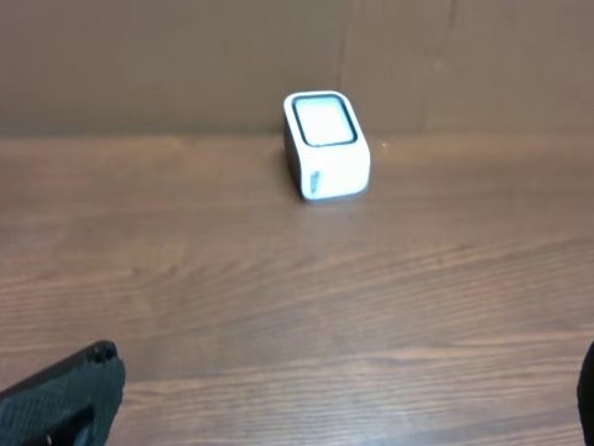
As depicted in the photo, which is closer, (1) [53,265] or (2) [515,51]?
(1) [53,265]

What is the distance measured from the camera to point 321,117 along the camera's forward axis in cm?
49.6

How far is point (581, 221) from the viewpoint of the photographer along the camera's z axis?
0.498 m

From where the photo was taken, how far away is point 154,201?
489 millimetres

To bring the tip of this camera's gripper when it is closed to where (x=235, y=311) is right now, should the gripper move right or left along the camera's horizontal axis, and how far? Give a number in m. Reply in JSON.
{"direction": "left", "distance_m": 0.063}

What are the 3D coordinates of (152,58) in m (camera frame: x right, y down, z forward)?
(-0.183, -0.210, 0.527)

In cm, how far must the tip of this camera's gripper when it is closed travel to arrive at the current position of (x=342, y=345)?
27.7

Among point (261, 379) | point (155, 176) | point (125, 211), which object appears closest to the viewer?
point (261, 379)

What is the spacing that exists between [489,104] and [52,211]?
0.631m

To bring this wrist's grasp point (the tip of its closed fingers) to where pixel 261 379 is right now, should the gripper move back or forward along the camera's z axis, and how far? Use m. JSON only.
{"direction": "forward", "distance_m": 0.239}

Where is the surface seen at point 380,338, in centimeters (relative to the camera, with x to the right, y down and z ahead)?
(7.7, 10.7, 36.5)

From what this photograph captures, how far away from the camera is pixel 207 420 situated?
1.017ft

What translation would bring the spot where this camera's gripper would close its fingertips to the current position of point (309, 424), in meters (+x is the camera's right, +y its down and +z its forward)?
(0.004, 0.122, 0.215)

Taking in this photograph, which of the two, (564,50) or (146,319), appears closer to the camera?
(146,319)

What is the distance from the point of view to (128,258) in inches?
16.71

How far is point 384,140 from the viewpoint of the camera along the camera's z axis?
0.616 metres

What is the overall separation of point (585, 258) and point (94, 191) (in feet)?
1.938

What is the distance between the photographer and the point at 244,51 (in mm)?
532

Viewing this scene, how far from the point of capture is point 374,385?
0.333 m

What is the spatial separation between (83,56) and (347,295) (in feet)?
1.429

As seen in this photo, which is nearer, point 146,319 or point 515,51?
point 146,319

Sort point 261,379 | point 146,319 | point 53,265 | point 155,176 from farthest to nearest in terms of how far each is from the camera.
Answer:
point 155,176
point 53,265
point 146,319
point 261,379

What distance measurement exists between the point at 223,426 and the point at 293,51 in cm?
45.0

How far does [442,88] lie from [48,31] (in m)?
0.525

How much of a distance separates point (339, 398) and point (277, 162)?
330 mm

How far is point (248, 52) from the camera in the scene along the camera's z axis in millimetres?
534

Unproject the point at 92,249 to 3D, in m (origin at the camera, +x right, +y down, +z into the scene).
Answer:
(-0.211, 0.028, 0.431)
